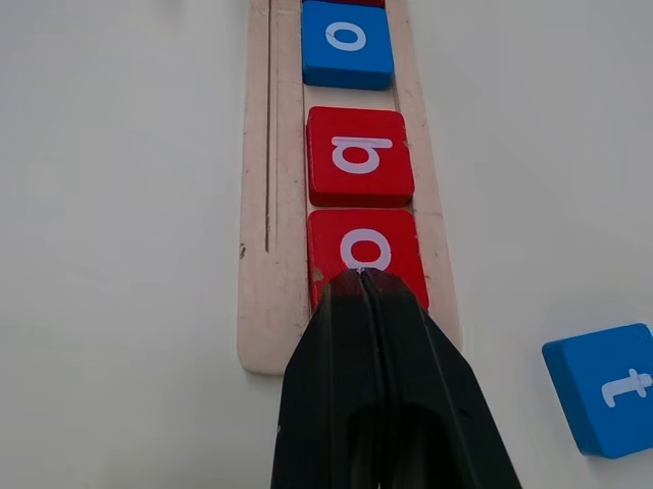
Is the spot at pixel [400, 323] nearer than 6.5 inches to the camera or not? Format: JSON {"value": true}
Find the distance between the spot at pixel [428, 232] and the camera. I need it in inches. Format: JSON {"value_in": 4.6}
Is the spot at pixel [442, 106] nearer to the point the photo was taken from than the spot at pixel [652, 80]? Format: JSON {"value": true}
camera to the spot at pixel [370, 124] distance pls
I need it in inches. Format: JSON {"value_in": 4.7}
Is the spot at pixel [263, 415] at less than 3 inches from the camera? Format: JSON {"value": false}
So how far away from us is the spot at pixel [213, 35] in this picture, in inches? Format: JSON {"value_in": 5.4}
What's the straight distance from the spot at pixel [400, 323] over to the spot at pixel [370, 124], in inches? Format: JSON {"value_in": 2.7}
